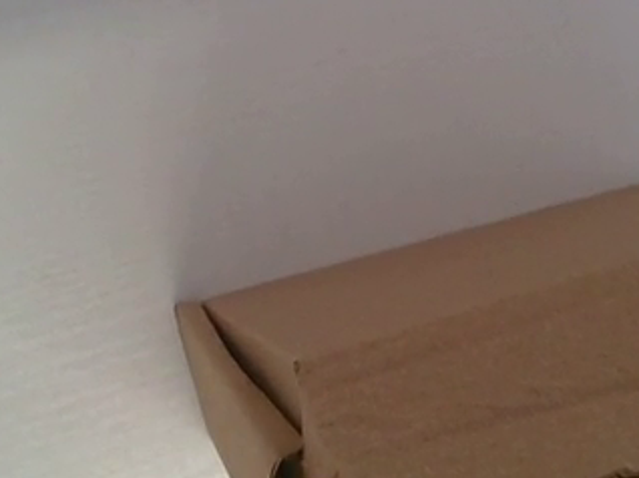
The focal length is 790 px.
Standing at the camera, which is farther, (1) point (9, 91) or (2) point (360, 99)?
(2) point (360, 99)

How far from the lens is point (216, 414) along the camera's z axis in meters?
0.17

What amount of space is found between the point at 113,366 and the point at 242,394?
7.0cm

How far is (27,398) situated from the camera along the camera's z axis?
192mm

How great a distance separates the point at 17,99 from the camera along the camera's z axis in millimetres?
182

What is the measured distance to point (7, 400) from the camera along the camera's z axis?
19.1 centimetres

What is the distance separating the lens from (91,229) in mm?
191

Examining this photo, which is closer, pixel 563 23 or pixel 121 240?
pixel 121 240

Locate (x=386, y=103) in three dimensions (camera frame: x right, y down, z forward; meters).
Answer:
(0.018, -0.036, 0.208)

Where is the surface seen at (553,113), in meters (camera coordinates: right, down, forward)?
(0.067, -0.036, 0.223)

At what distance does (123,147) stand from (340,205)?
0.188 ft

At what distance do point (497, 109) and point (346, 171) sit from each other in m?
0.05

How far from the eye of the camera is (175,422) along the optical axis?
204mm

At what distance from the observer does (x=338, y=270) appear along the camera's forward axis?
0.20 meters

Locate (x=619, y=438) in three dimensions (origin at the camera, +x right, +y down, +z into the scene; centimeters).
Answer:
(3.4, 2.2, 8.7)

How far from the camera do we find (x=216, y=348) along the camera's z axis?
0.540ft

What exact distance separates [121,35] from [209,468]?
4.42 inches

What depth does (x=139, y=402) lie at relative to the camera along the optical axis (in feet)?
0.66

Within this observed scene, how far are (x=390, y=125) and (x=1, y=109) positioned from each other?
96 millimetres
